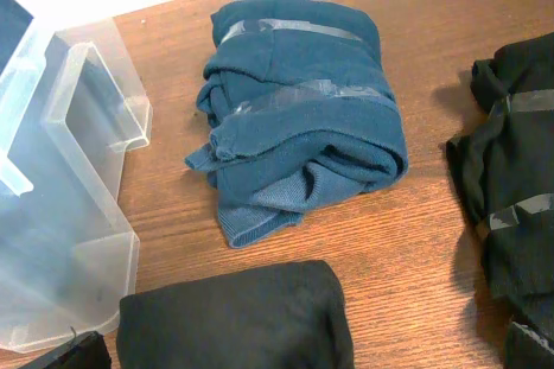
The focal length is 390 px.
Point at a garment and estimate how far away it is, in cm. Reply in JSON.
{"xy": [306, 148], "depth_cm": 22.3}
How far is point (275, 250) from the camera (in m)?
0.247
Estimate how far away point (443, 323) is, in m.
0.201
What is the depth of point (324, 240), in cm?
24.6
